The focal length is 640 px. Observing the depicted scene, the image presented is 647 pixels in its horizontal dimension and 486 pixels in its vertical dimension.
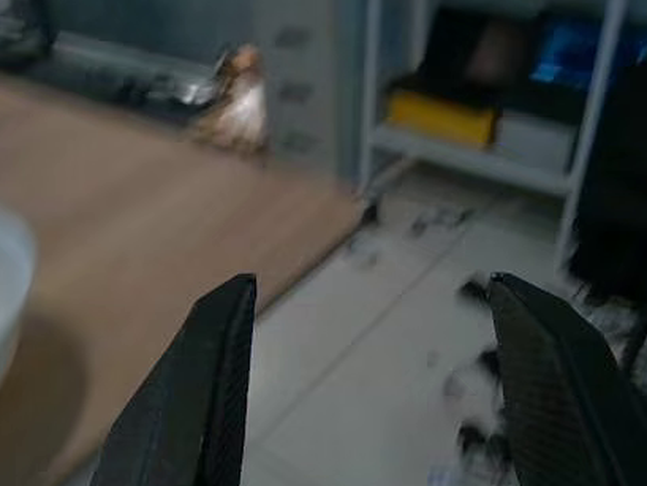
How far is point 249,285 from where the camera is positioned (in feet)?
0.347

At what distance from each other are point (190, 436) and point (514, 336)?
0.051 meters

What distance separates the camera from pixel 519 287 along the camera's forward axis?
0.345 feet

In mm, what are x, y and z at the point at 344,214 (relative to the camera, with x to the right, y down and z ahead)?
(15, -21, 467)

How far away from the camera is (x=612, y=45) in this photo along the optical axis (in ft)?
3.755

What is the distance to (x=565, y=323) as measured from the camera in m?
0.092

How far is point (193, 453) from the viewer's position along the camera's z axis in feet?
0.223

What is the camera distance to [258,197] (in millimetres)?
485

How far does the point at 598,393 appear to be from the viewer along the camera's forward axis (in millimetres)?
77

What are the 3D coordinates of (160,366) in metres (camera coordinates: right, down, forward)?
(-0.023, 0.017, 0.090)

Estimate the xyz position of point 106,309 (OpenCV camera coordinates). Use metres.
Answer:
(-0.129, 0.039, 0.378)

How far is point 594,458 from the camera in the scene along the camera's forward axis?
0.072 meters

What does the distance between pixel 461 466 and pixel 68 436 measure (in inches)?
33.04

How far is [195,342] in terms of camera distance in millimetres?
88
